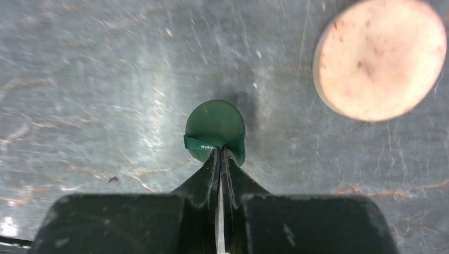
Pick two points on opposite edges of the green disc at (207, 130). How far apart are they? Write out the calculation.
True size: about 4.1 cm
Endpoints: (185, 128), (244, 134)
Size in the image = sqrt((244 - 185)^2 + (134 - 128)^2) = 59 px
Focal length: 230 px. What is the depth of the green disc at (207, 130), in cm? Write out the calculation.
Distance from the camera = focal length * true size / size in the image = 230 * 4.1 / 59 = 16.0 cm
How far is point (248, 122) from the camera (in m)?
0.194
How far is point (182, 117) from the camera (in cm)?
19.6
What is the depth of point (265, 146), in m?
0.198
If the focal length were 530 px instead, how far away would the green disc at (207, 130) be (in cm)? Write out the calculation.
Distance from the camera = focal length * true size / size in the image = 530 * 4.1 / 59 = 36.8 cm
